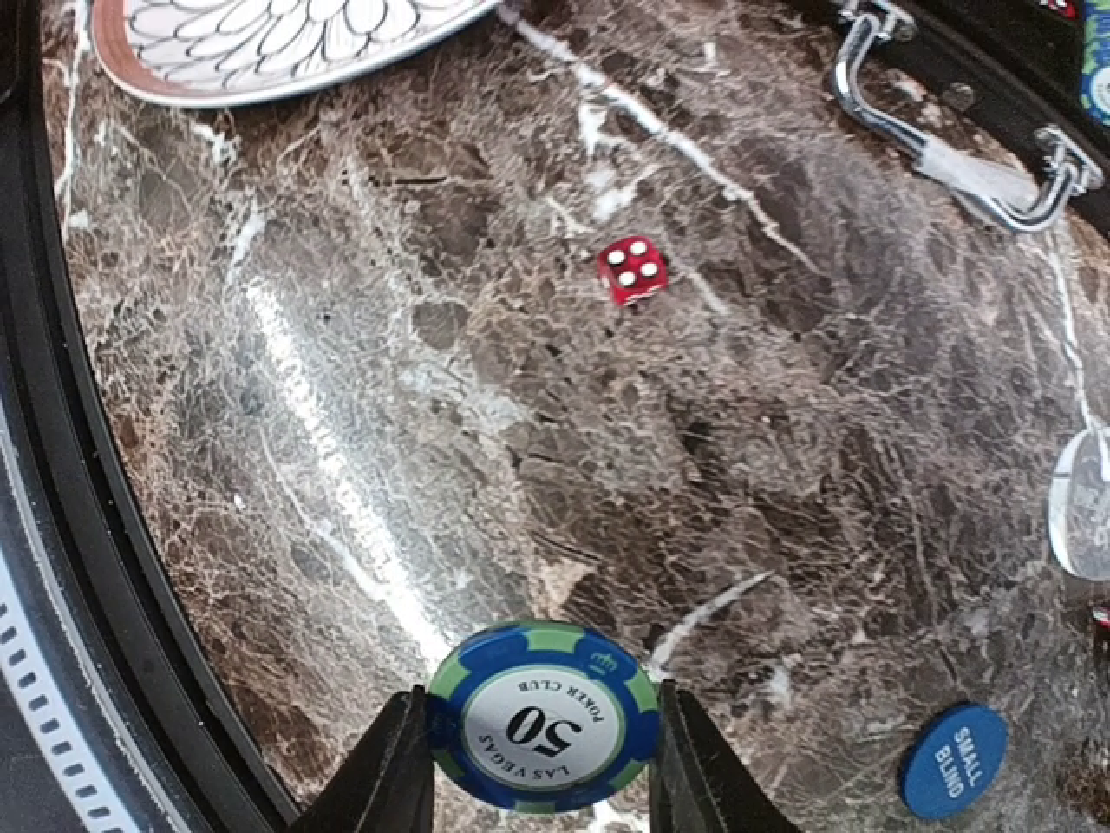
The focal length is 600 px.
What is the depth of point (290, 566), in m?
0.176
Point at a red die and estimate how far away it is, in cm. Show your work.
Position in the image: (633, 269)
Edge pixels: (617, 244), (647, 295)
Size in pixels = √((647 - 617)² + (295 - 244)²) = 59 px
Real size ≈ 1.7 cm
Depth = focal length × real size / size in pixels = 600 × 1.7 / 59 = 17.3 cm
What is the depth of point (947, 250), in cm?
17.1
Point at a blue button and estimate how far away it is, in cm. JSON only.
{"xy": [958, 755], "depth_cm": 15.7}
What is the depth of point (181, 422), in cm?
18.0
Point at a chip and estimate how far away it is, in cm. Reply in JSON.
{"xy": [545, 710], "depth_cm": 8.8}
